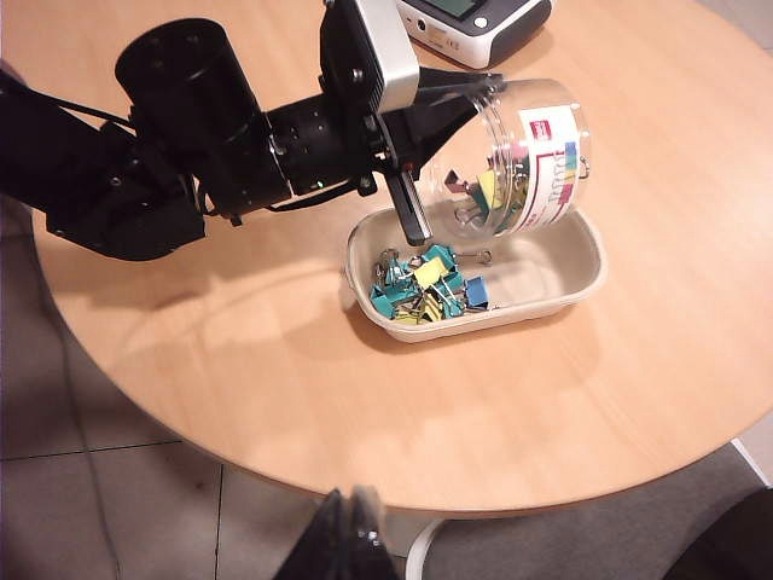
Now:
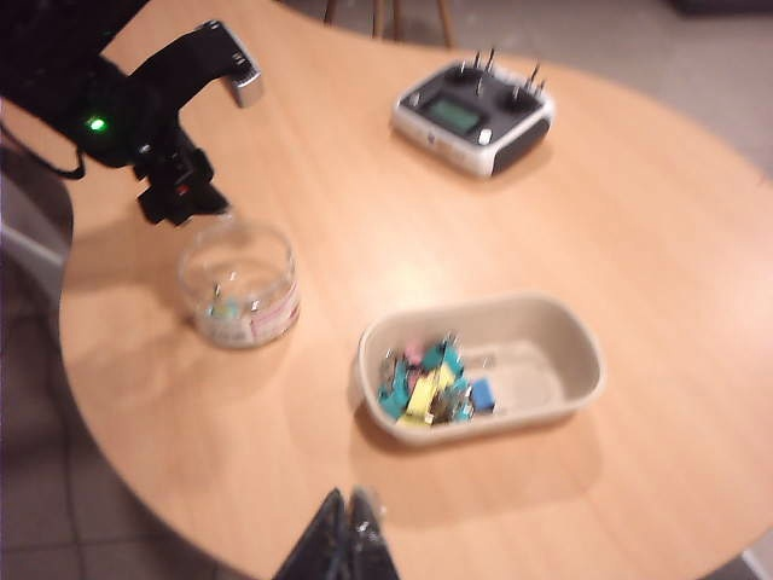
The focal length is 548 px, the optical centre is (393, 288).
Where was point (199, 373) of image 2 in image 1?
[187, 278]
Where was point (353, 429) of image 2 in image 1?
[347, 328]
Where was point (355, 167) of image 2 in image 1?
hidden
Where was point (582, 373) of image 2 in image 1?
[581, 267]
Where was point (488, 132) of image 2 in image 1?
[484, 18]
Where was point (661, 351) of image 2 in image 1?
[662, 243]
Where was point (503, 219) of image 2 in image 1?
hidden
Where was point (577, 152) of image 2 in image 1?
[581, 40]
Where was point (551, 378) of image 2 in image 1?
[548, 274]
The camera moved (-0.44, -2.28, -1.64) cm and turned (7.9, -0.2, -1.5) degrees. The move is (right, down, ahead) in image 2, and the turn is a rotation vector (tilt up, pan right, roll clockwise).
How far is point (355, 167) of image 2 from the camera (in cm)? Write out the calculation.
Match in image 1: hidden, so can't triangulate
Estimated depth: about 68.0 cm
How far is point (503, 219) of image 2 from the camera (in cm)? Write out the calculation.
Match in image 1: hidden, so can't triangulate
Estimated depth: about 61.6 cm
